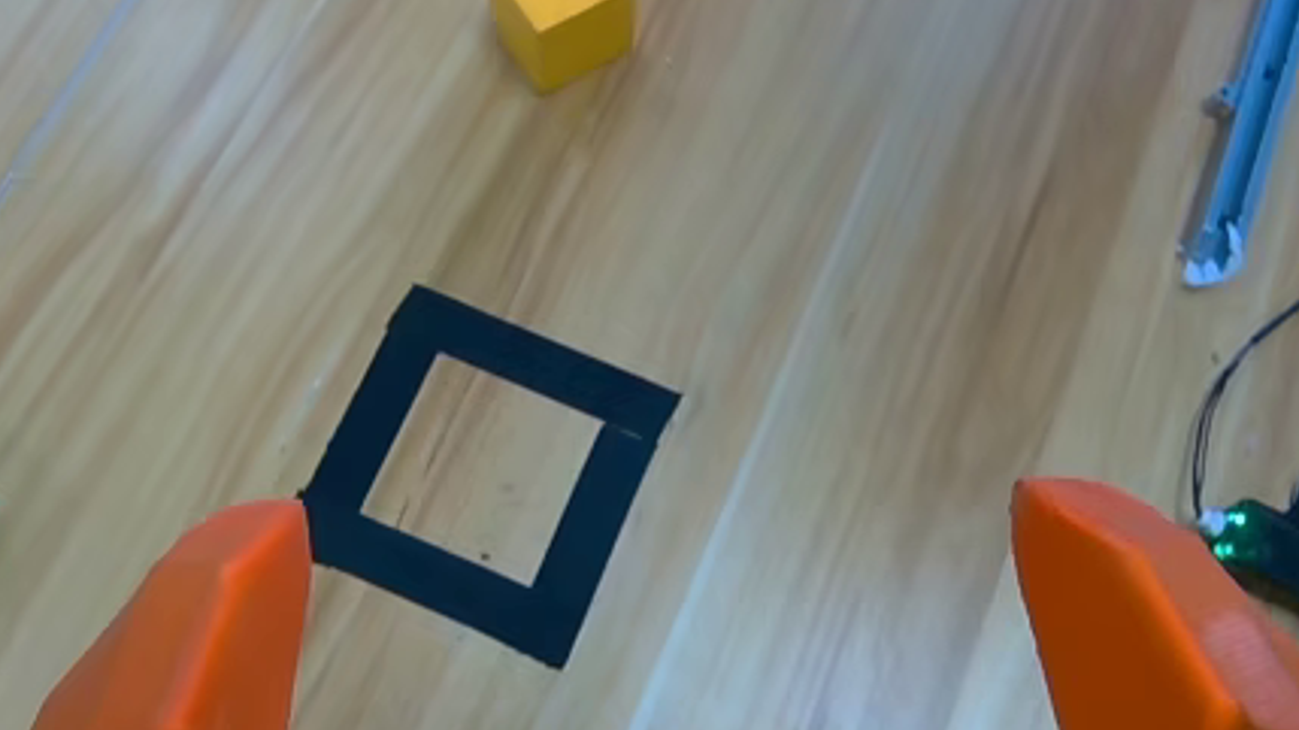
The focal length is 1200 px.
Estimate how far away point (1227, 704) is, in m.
0.095
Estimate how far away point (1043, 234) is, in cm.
42.3
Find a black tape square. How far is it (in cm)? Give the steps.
Location: (537, 616)
Edge pixels: (347, 414), (620, 532)
Apparent span = sqrt((620 - 347)^2 + (532 - 414)^2) = 297 px
Real span ≈ 10.0 cm
Distance from the camera = focal length * real span / apparent span = 1200 * 10.0 / 297 = 40.4 cm
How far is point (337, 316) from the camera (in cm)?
41.4
